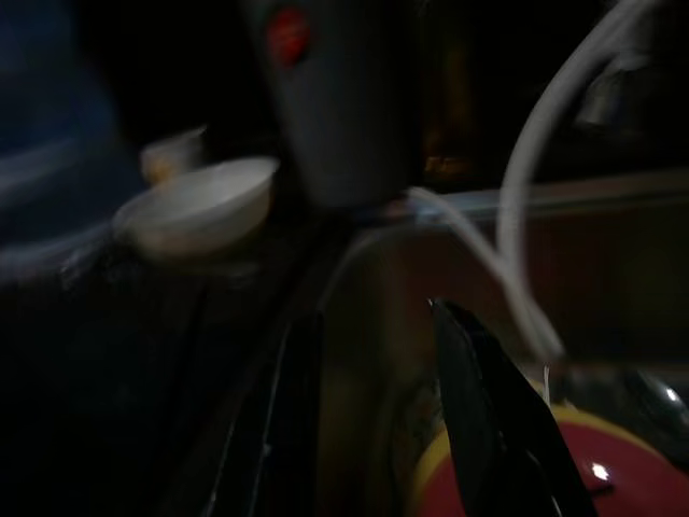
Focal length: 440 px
Q1. Checking: how far is the point at <270, 232> from the point at <159, 147>?
A) 0.109 m
B) 0.221 m
C) 0.446 m
D) 0.054 m
A1. B)

Q2. Checking: how far is the point at <312, 228> from the point at <641, 452>?
A) 0.318 m
B) 0.221 m
A2. A)

Q3. Checking: how far is the point at <364, 211> from the point at <333, 39>?
A) 0.324 m
B) 0.160 m
C) 0.228 m
A3. B)

